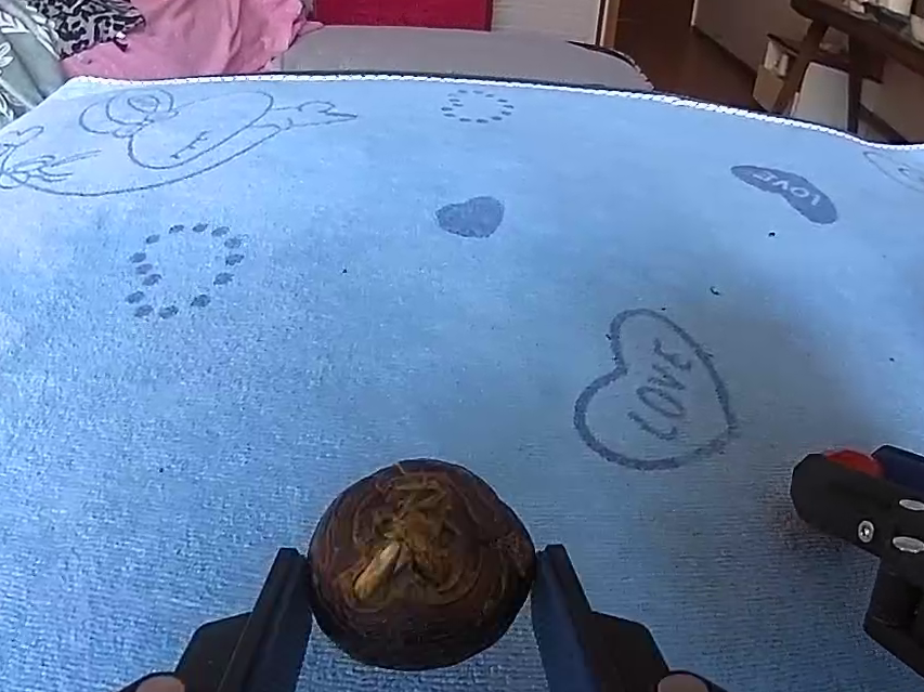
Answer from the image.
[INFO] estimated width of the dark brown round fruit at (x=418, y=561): 3.9 cm
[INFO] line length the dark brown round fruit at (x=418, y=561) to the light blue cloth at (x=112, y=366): 15.4 cm
